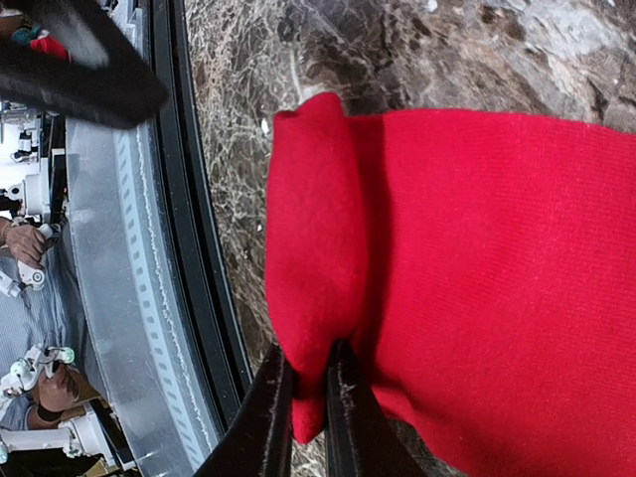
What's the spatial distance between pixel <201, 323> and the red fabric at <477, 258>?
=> 13.5 cm
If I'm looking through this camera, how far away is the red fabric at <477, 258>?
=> 5.8 cm
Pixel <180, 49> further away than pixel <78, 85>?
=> yes
